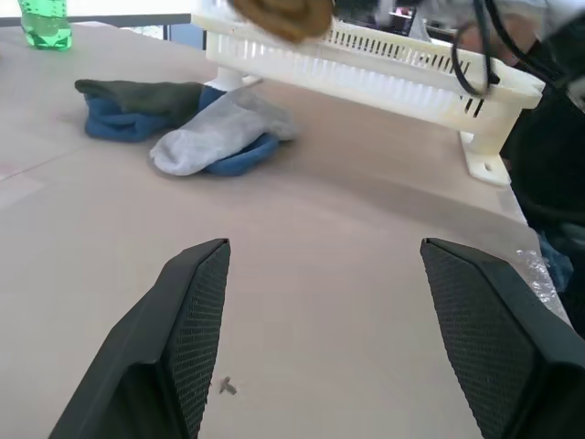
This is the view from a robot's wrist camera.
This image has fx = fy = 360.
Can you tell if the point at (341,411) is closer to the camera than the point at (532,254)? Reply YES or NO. YES
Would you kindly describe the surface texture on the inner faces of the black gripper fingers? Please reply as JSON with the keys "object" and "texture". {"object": "black gripper fingers", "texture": "fine ridges"}
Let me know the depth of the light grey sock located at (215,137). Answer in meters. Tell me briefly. Looks like 0.304 m.
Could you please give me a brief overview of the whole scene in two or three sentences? Two black gripper fingers reach over a pale tabletop with a few folded pieces of soft fabric in grey, blue and dark green lying on it. Behind them is a cream-white plastic basket raised on legs, with a blurry brown item above it. The bottom of a green, see-through container is visible in the top left corner.
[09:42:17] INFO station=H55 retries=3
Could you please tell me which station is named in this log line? Station H55
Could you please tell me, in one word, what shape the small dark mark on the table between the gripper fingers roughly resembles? Cross
